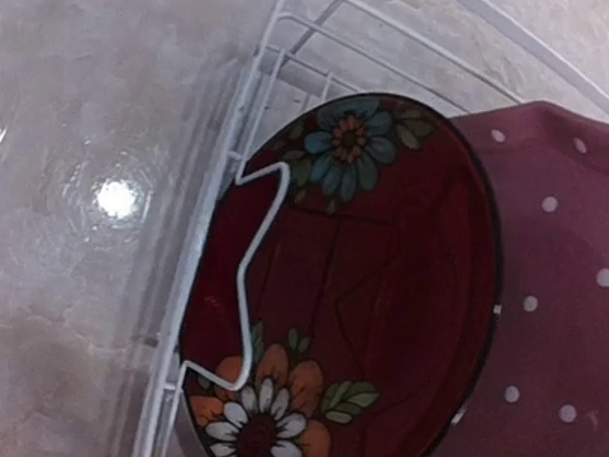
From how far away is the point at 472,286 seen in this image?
0.15 meters

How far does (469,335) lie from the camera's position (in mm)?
146

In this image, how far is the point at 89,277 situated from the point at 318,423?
0.431 feet

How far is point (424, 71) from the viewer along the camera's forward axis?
329mm

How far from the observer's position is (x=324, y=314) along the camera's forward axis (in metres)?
0.18

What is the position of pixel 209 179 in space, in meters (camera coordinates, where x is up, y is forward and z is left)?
(0.024, 0.266, 0.048)

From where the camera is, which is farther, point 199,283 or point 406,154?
point 199,283

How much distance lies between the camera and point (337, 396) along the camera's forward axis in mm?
172

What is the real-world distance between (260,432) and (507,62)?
1.032ft

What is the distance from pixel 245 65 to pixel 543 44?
0.841 ft

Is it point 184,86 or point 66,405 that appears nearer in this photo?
point 66,405

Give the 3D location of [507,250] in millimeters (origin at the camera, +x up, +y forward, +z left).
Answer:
(-8, 181, -73)

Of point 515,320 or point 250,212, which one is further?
point 250,212

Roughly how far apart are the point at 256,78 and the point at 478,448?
0.21 metres

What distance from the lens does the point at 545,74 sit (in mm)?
382

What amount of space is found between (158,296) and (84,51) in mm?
128

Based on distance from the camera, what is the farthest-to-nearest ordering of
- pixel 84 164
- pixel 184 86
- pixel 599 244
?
1. pixel 184 86
2. pixel 84 164
3. pixel 599 244

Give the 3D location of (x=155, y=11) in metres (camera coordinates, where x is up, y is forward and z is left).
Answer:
(0.114, 0.260, 0.081)

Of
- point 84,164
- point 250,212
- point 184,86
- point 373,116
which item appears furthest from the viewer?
point 184,86

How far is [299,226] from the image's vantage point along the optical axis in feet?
0.64

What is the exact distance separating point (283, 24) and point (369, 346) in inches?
7.86

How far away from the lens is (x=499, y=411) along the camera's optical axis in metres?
0.17

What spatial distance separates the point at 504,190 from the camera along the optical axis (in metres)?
0.19
